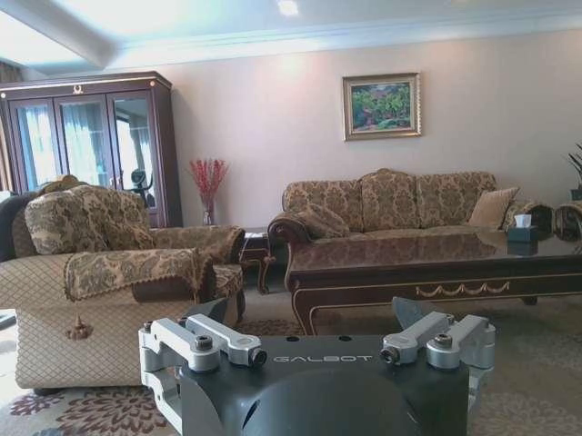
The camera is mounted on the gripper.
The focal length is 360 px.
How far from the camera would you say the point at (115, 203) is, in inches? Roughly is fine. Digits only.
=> 83
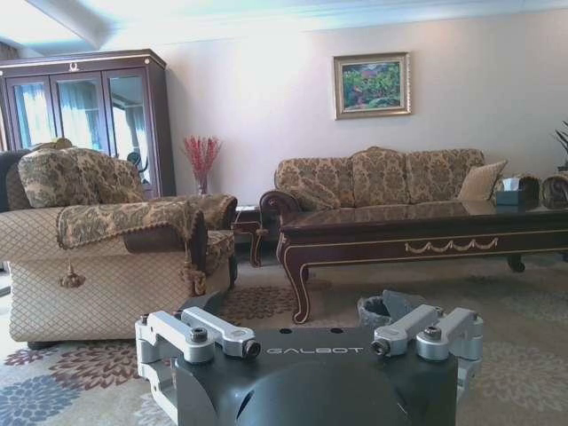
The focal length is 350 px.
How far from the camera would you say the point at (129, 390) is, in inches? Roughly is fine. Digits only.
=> 51
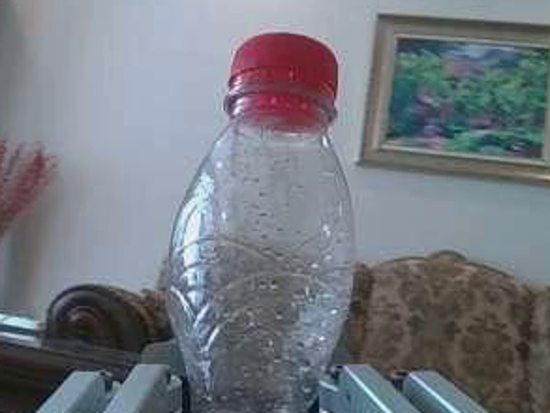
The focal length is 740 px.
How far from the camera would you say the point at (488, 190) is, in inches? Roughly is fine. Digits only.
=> 115
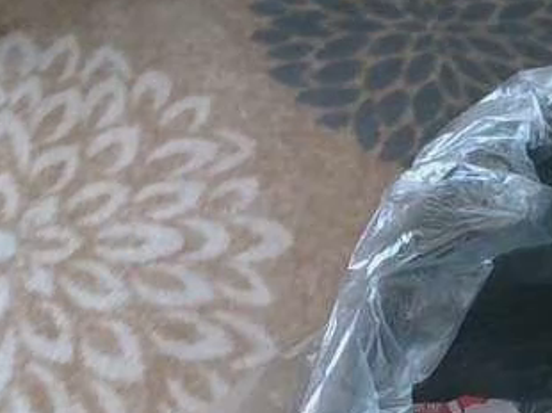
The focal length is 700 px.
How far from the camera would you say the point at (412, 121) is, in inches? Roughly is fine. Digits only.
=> 26
